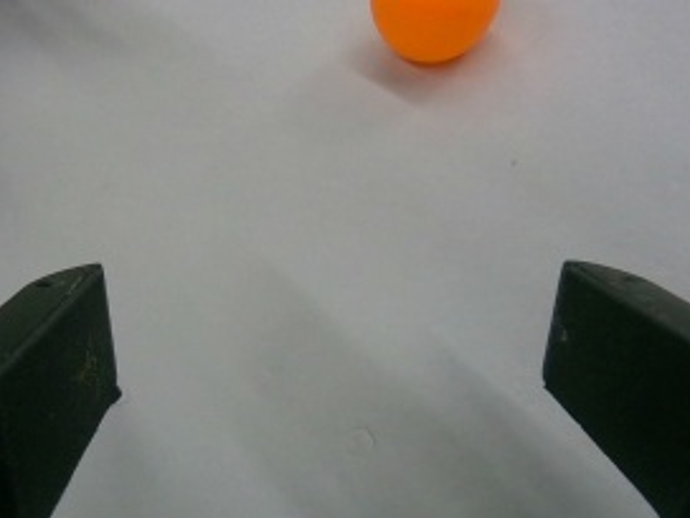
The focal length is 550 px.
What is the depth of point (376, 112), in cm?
17.8
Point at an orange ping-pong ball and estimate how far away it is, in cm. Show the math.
Pixel: (432, 29)
Edges: (379, 31), (485, 31)
Size in the image = 485 - 379 = 106 px
Real size ≈ 3.2 cm
Depth = focal length · real size / size in the image = 550 · 3.2 / 106 = 16.6 cm
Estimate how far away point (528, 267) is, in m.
0.14
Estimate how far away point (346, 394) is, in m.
0.13
